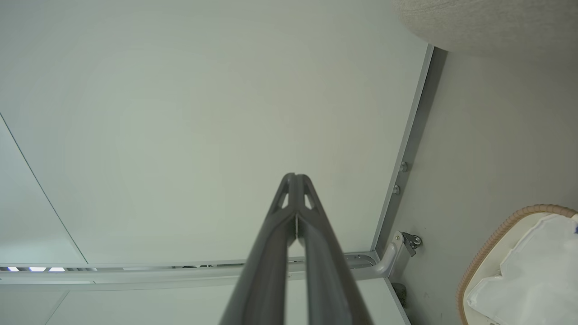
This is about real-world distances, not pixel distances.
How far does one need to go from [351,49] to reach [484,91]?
32.2cm

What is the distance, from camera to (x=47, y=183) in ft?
2.081

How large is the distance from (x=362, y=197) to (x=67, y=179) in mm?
938

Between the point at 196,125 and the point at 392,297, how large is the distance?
32.52 inches

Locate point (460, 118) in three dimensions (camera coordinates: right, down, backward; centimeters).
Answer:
(44.5, -11.3, -56.0)

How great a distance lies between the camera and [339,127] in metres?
0.654

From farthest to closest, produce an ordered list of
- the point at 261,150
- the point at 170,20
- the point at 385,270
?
1. the point at 385,270
2. the point at 261,150
3. the point at 170,20

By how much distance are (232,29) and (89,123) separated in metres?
0.452

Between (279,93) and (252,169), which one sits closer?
(279,93)

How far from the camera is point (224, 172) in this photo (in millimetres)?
685

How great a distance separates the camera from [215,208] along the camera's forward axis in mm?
741

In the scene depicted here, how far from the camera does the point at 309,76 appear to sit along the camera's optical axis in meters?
0.581

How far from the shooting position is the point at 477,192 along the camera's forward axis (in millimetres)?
513

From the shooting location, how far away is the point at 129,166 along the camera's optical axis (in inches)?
25.13

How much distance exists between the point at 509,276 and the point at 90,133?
0.969 metres

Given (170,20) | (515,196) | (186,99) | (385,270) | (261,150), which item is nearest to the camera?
(515,196)

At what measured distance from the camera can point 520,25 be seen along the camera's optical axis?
0.515ft

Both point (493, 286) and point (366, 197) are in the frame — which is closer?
point (493, 286)

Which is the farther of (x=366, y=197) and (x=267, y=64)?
(x=366, y=197)

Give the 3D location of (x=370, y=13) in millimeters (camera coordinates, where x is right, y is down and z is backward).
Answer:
(198, -358, -521)

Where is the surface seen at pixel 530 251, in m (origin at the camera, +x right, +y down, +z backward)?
(0.374, 0.137, -0.321)

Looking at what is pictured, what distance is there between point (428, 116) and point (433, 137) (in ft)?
0.238

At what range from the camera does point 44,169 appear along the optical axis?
61.3cm
